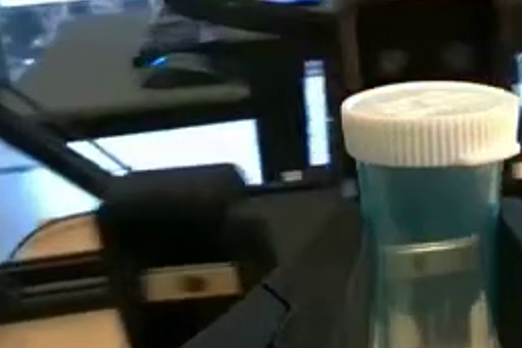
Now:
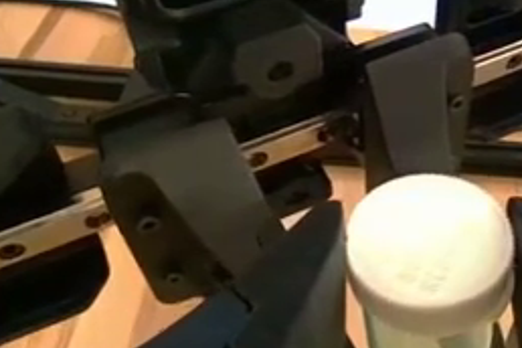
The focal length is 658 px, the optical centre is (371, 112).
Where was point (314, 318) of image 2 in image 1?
on the gripper
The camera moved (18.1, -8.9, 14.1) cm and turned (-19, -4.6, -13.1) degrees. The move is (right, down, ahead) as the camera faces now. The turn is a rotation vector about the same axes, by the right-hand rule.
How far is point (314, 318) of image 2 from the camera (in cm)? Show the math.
Same point in image 1: it moves with the camera, so can't triangulate
Estimated depth ~ 7.2 cm
